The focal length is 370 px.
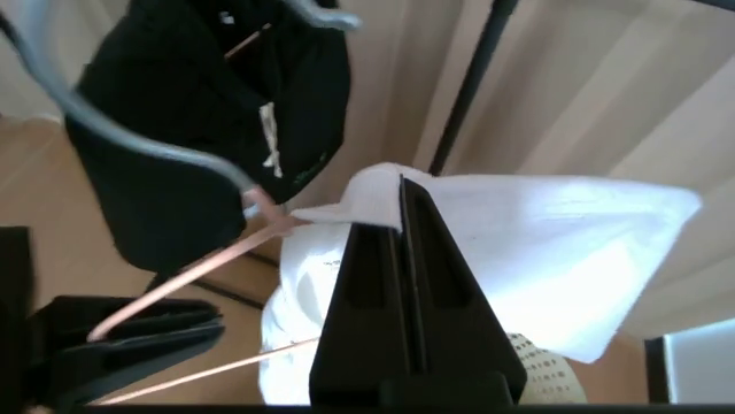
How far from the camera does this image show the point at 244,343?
123.3 cm

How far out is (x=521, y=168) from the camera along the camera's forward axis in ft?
2.88

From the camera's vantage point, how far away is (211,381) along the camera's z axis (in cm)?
116.4

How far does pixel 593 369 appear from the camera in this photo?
4.200 feet

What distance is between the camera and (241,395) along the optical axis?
45.72 inches

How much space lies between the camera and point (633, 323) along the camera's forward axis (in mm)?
1281
